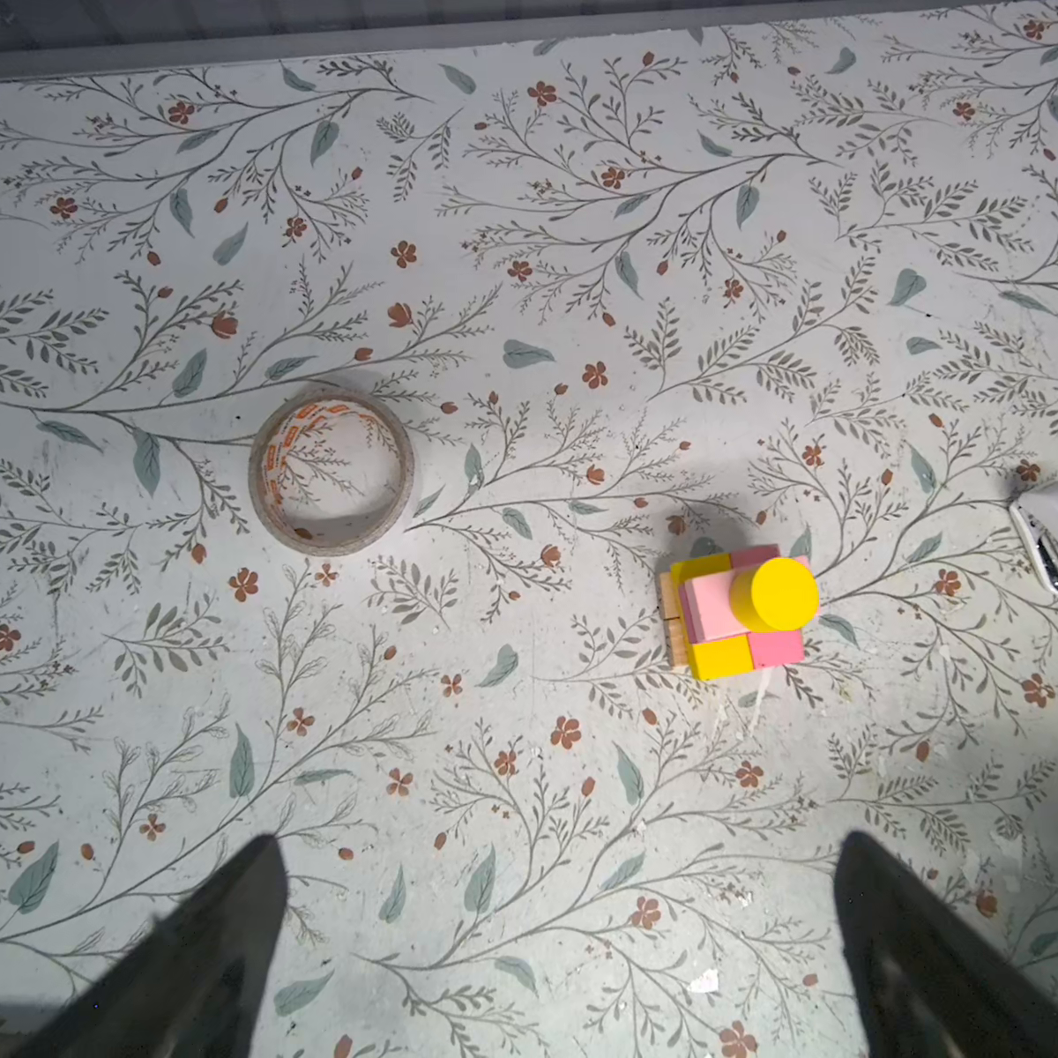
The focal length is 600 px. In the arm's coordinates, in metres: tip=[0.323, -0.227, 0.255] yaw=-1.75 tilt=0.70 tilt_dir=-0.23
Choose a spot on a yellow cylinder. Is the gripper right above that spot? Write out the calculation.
Yellow cylinder: pixel (772, 592)
Spot straight below the gripper: (532, 736)
Offset right in the image ≈ 0.103 m
Offset up in the image ≈ 0.062 m
Image right, in the arm's axes = (cos(yaw), sin(yaw)) = (cos(-1.75), sin(-1.75)) = (-0.178, -0.984)
Image up, in the arm's axes = (-sin(yaw), cos(yaw)) = (0.984, -0.178)
Move = offset right × image right + offset up × image up = 0.103 × (-0.178, -0.984) + 0.062 × (0.984, -0.178) = (0.043, -0.112) m
New position = tip + move = (0.323, -0.227) + (0.043, -0.112) = (0.366, -0.339) m
Distance to move = √(0.043² + (-0.112)²) = 0.120 m
Lined up (within 0.02 m)? 0.120 ≥ 0.02, so no
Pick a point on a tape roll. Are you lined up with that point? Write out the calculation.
Tape roll: pixel (331, 468)
Spot straight below the gripper: (532, 736)
Offset right in the image ≈ -0.119 m
Offset up in the image ≈ 0.142 m
Image right, in the arm's axes = (cos(yaw), sin(yaw)) = (cos(-1.75), sin(-1.75)) = (-0.178, -0.984)
Image up, in the arm's axes = (-sin(yaw), cos(yaw)) = (0.984, -0.178)
Move = offset right × image right + offset up × image up = -0.119 × (-0.178, -0.984) + 0.142 × (0.984, -0.178) = (0.161, 0.092) m
New position = tip + move = (0.323, -0.227) + (0.161, 0.092) = (0.484, -0.135) m
Distance to move = √(0.161² + 0.092²) = 0.185 m
Lined up (within 0.02 m)? 0.185 ≥ 0.02, so no
